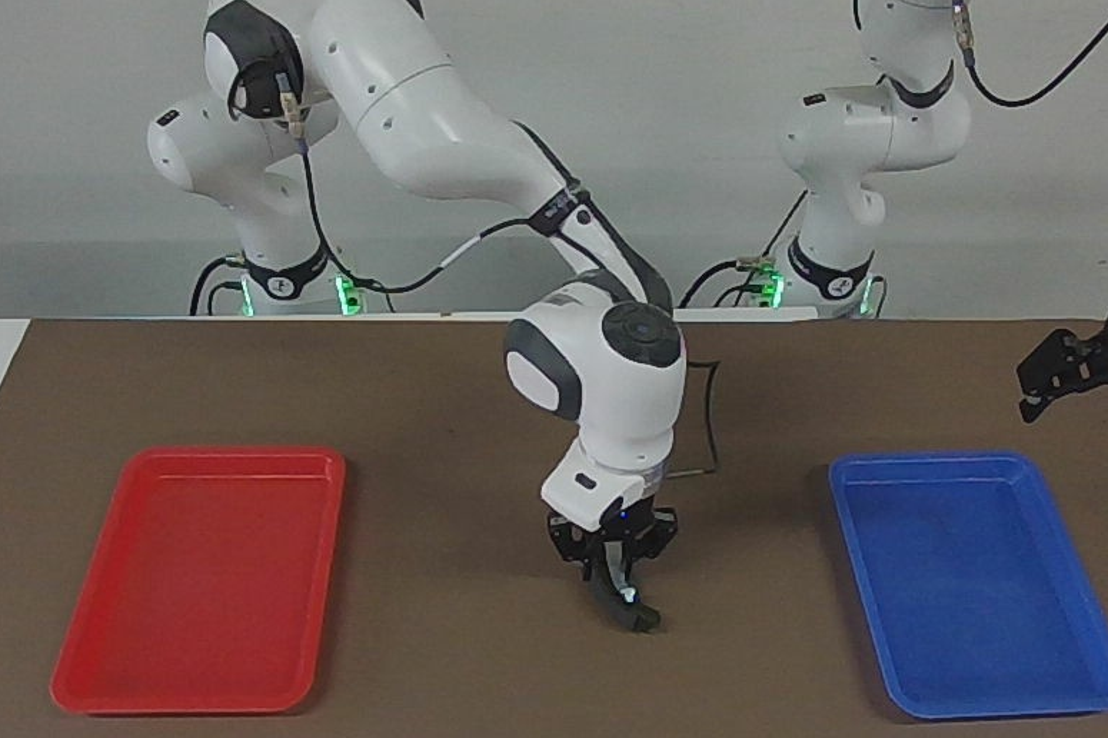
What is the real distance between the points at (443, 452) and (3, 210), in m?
1.297
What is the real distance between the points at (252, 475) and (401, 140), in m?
0.488
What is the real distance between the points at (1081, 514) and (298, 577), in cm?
93.4
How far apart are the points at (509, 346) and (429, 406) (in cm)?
37.6
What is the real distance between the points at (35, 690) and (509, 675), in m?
0.491
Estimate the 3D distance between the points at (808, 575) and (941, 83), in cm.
62.0
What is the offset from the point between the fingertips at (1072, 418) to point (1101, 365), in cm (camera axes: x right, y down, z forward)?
-2.4, -3.6, -8.2
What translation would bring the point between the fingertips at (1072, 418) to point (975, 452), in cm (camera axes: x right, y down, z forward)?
4.7, 1.9, 28.8
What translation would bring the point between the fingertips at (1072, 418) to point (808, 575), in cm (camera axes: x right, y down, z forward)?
-17.8, 16.4, 21.9
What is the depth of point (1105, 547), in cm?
104.0
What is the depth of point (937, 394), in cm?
117.2
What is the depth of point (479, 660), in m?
0.943
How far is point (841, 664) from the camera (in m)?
0.947
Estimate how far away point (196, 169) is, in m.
1.074
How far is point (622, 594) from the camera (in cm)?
96.1
